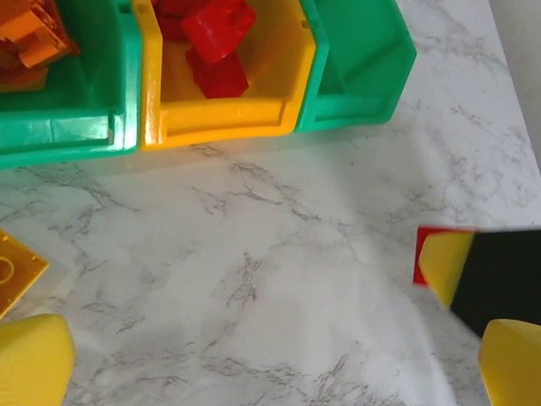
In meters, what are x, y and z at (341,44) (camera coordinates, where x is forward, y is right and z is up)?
(0.395, 0.068, 0.154)

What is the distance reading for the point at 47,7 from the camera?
23.0 centimetres

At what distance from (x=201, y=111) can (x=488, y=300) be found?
0.609 feet

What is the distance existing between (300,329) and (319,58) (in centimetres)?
19.3

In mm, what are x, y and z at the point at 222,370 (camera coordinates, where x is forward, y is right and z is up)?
(257, -30, -107)

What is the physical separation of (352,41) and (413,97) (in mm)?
129

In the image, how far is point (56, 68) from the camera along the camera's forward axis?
253 millimetres

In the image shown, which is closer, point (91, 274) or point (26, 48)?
point (26, 48)

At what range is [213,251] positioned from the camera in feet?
0.91

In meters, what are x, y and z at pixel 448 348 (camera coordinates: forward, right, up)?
(0.379, 0.168, -0.138)

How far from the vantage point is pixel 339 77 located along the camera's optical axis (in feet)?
1.32

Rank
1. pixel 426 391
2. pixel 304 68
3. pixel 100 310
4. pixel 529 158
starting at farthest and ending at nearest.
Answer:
pixel 529 158, pixel 426 391, pixel 304 68, pixel 100 310

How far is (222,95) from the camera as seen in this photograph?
298mm

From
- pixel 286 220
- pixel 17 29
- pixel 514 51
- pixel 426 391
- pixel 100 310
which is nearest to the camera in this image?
pixel 17 29

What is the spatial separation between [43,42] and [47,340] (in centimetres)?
17.9

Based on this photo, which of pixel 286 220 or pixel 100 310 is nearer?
pixel 100 310

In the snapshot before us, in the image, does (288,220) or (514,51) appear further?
(514,51)

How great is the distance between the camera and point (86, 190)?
244 mm

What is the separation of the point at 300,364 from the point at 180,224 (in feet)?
0.43

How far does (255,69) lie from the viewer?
314 mm

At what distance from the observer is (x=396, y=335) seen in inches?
13.67

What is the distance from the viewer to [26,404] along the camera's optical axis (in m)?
0.08

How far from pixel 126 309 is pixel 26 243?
6.5 centimetres
